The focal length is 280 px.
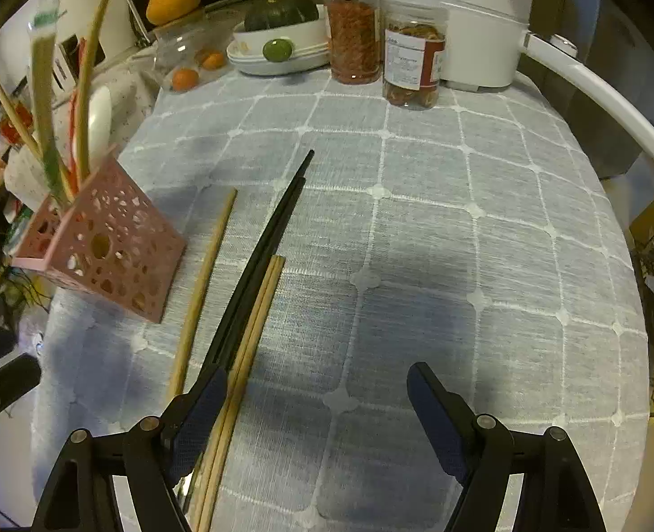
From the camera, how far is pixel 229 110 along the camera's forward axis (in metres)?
0.268

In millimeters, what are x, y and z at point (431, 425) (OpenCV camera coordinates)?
(37, 54, 79)

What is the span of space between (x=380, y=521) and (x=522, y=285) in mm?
167

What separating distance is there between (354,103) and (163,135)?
0.226m

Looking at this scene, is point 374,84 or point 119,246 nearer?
point 119,246

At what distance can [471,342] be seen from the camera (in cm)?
13.8

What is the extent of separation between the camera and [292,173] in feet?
0.683

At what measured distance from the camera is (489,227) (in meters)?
0.171

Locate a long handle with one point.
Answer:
[586, 86]

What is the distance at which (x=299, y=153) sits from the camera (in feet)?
0.717

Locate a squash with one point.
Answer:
(280, 14)

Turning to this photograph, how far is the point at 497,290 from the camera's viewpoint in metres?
0.150

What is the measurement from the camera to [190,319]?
0.158 metres

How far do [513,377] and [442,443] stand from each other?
0.301ft

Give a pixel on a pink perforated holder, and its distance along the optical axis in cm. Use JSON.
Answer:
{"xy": [106, 252], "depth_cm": 11.5}

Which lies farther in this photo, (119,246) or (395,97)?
(395,97)

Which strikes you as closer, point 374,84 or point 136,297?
point 136,297

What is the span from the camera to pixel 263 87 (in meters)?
0.286

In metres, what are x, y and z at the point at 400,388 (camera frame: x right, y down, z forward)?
(0.039, 0.064, 0.132)

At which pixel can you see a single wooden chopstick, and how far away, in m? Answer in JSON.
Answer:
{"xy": [201, 286], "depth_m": 0.168}

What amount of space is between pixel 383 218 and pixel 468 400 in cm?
12.5
